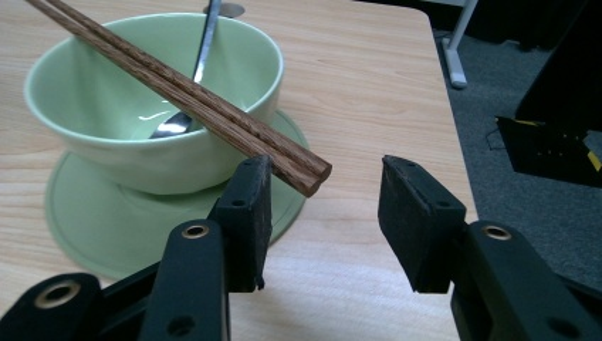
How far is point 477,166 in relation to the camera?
1.11 metres

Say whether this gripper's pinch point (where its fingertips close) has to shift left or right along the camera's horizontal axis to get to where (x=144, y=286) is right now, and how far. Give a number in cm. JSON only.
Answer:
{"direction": "left", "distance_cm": 4.2}

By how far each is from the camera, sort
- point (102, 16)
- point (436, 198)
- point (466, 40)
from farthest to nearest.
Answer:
point (466, 40) → point (102, 16) → point (436, 198)

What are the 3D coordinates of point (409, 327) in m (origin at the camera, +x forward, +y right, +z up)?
(0.143, 0.051, -0.073)

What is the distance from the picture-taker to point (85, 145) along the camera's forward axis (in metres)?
0.12

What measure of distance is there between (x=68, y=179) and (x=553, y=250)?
1157 millimetres

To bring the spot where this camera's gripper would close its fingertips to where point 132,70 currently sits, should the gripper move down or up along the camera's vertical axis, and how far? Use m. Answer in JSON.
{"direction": "up", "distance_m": 0.056}

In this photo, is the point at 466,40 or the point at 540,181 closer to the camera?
the point at 540,181

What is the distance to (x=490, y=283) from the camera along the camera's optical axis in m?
0.06

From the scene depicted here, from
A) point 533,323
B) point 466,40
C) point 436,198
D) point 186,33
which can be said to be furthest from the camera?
point 466,40

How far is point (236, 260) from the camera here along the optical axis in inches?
2.92

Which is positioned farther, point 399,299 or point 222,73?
point 222,73

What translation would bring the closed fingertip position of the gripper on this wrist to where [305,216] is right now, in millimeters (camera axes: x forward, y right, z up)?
(68, -6, -20)

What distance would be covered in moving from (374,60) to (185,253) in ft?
0.96

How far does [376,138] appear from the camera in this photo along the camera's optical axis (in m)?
0.23

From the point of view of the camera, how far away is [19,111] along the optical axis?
0.754 feet

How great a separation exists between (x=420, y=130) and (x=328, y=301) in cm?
15.4

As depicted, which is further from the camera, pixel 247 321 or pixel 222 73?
pixel 222 73

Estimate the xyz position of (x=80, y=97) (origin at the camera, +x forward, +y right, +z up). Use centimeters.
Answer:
(16.7, -12.0, 4.0)

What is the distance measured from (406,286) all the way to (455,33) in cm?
177.6

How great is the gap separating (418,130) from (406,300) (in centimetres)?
13.6

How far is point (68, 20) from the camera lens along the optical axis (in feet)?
0.57

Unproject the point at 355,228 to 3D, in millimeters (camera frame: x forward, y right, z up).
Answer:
(177, 32, -33)

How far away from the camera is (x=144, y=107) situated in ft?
0.67

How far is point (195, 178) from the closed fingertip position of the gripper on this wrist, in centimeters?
6.8

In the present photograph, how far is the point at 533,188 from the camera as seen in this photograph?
41.47 inches

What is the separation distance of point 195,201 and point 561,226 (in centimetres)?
118.2
